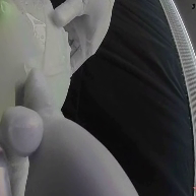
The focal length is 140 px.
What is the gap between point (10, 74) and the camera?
11.4cm

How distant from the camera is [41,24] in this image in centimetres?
13.9

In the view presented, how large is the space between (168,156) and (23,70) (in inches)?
48.54

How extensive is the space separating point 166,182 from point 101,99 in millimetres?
755

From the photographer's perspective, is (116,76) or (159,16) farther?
(159,16)

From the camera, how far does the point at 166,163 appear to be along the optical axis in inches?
41.04

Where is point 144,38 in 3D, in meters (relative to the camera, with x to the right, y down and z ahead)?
(0.519, -0.514, 1.452)

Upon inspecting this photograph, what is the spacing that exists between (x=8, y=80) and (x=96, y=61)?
3.094 feet

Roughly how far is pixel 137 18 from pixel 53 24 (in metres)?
1.634

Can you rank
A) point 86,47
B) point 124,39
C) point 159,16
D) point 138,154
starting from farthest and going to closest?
1. point 159,16
2. point 124,39
3. point 138,154
4. point 86,47

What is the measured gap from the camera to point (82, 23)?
23.4 cm

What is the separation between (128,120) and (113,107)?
5.41 inches

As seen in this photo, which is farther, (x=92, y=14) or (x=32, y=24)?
(x=92, y=14)

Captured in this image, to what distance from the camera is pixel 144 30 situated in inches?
59.59

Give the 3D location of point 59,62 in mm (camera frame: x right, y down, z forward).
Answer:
(-44, -35, 158)

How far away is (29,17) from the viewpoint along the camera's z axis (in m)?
0.127

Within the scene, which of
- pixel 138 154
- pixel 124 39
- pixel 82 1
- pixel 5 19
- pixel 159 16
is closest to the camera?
pixel 5 19

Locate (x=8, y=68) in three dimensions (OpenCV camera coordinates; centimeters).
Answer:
(-8.4, -2.6, 11.2)

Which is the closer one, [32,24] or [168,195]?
[32,24]

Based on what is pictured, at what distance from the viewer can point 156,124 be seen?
111.0 centimetres

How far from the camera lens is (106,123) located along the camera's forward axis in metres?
0.901

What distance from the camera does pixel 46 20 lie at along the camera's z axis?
0.481 ft

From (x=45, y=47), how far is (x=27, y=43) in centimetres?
2.2
